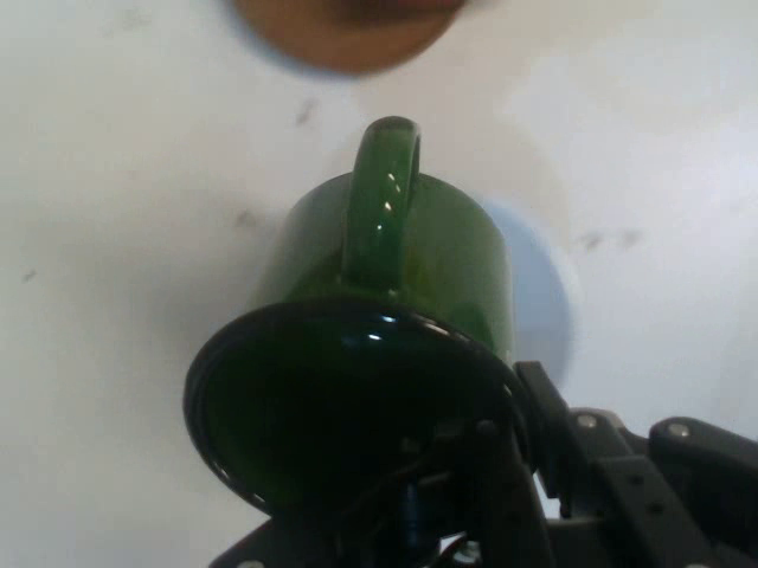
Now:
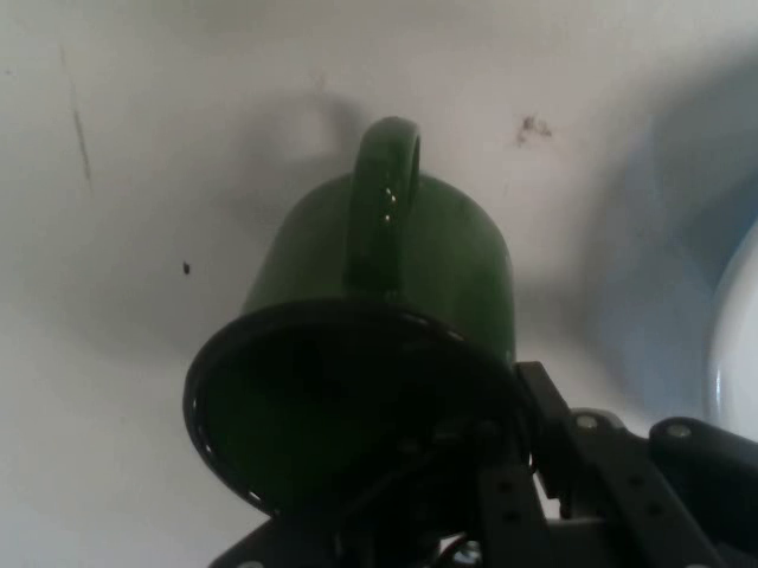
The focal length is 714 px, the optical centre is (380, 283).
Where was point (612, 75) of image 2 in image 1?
[297, 188]
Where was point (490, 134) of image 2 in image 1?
[235, 209]
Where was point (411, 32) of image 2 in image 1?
[201, 150]
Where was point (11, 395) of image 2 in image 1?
out of view
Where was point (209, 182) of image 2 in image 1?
[75, 214]
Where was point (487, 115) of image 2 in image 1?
[234, 198]
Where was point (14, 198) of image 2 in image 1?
out of view
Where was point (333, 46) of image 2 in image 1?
[160, 151]
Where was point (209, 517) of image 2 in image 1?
[10, 460]
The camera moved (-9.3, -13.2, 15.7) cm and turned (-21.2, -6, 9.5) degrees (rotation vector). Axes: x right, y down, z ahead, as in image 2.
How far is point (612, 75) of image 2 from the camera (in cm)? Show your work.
Match in image 1: (297, 188)
Lens distortion: small
With the camera's turn undone = (297, 188) rotated by (21.2, 6, -9.5) degrees = (327, -95)
Parallax in x = 327 - 612 = -285 px
Pixels from centre = 327 - 380 = -53 px
Depth = (focal length * move right - pixels from centre * move ahead) / parallax = (714 * (-9.3) - (-53) * 15.7) / (-285) = (-6640.2 - (-832.1)) / (-285) = -5808.1 / (-285) = 20.4 cm
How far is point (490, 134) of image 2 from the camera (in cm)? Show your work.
Match in image 1: (235, 209)
Lens distortion: small
With the camera's turn undone = (235, 209) rotated by (21.2, 6, -9.5) degrees = (266, -55)
Parallax in x = 266 - 490 = -224 px
Pixels from centre = 266 - 380 = -114 px
Depth = (focal length * move right - pixels from centre * move ahead) / parallax = (714 * (-9.3) - (-114) * 15.7) / (-224) = (-6640.2 - (-1789.8)) / (-224) = -4850.4 / (-224) = 21.7 cm
